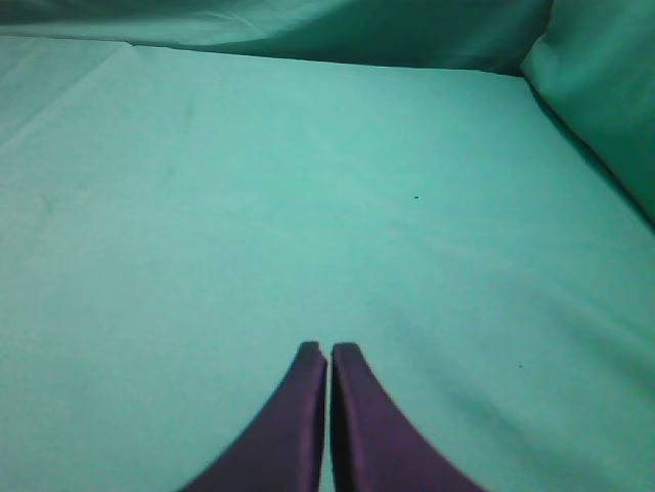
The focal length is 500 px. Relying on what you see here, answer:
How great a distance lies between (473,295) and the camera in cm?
32.3

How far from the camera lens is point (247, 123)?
0.505 m

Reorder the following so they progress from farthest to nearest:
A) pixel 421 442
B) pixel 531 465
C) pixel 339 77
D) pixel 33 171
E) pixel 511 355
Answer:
pixel 339 77, pixel 33 171, pixel 511 355, pixel 531 465, pixel 421 442

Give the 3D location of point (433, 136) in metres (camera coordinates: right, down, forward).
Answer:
(0.103, -0.090, 0.502)

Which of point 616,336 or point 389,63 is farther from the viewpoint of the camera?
point 389,63

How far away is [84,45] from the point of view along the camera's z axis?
2.177 feet

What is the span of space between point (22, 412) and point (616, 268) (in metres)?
0.368

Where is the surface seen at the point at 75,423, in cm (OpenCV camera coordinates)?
(-12.1, 9.3, 24.0)

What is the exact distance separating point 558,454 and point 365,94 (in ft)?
1.419

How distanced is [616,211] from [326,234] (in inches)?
9.32

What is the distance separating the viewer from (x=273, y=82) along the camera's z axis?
595 millimetres

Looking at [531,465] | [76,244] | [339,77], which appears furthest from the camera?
[339,77]

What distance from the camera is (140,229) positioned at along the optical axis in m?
0.359

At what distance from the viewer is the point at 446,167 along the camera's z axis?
455 millimetres

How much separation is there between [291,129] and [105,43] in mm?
346

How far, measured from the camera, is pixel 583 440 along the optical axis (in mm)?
247

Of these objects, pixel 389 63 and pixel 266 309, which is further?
pixel 389 63

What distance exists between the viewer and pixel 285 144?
47.6 centimetres

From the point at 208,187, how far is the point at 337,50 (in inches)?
14.01

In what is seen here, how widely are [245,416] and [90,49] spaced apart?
580 mm

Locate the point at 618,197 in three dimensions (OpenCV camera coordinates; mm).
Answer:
(242, -25, 424)

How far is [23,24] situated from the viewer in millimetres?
703

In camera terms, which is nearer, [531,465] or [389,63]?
[531,465]
